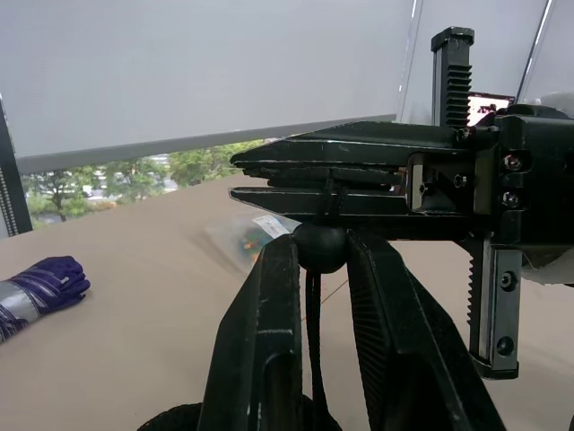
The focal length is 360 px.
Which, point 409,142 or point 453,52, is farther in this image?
point 453,52

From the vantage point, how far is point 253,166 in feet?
0.34

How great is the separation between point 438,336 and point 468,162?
68mm

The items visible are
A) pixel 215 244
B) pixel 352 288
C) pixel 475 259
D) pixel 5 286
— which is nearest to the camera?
pixel 352 288

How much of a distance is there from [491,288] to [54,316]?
383 mm

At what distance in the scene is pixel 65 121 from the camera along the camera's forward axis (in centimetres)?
67.1

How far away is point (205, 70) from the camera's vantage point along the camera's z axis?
2.663 feet

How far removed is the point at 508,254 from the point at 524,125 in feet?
0.12

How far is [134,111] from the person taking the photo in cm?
74.7

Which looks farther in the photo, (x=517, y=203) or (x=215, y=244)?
(x=215, y=244)

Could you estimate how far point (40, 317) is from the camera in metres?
0.34

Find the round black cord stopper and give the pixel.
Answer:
(321, 250)

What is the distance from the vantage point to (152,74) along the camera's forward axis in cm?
74.1

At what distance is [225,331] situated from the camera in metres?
0.07

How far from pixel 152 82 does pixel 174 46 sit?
0.294 ft

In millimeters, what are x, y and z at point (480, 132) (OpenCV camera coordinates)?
(58, -25, 106)

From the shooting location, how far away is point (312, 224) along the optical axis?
0.11 m

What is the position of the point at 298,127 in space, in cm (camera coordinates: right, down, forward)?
(2.9, -25.1, 101.6)
